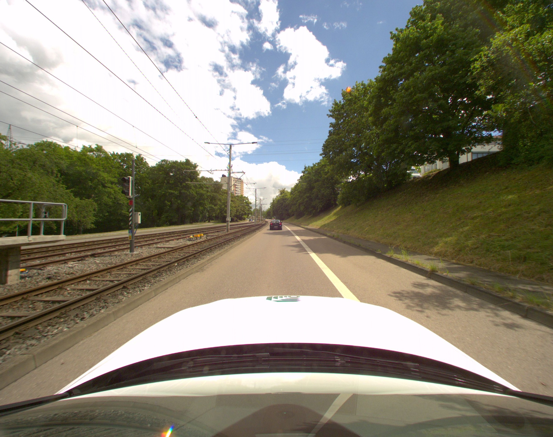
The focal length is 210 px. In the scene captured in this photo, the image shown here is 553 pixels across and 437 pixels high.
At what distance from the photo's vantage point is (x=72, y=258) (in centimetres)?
878

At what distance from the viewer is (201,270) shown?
6239mm

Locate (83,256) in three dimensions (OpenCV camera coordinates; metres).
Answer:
(-7.79, 1.55, 8.21)

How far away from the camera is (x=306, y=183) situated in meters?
55.4

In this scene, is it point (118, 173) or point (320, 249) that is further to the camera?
point (118, 173)

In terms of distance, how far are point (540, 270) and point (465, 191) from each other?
8.42 metres

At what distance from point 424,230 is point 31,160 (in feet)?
107

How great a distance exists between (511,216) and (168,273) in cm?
1045

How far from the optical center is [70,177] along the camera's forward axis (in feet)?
131

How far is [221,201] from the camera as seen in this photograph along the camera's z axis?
72.3 meters

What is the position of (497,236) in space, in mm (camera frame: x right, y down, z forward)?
(6398, 551, 6105)

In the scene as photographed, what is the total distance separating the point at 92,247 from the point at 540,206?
19.4 meters

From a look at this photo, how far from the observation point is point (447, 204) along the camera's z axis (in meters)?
10.6

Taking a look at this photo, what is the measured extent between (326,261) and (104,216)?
178ft

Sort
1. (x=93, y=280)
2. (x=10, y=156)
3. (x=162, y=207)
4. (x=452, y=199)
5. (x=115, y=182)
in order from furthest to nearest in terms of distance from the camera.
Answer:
(x=162, y=207), (x=115, y=182), (x=10, y=156), (x=452, y=199), (x=93, y=280)

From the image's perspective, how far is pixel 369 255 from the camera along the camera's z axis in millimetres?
8147

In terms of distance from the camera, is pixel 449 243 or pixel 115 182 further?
pixel 115 182

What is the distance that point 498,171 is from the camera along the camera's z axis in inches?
445

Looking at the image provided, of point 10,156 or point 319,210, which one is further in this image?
point 319,210

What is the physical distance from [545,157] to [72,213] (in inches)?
1446

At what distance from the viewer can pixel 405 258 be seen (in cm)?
653

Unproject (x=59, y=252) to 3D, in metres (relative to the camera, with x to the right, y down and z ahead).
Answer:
(-10.74, 1.68, 10.07)

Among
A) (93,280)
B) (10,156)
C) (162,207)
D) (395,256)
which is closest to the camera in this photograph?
(93,280)
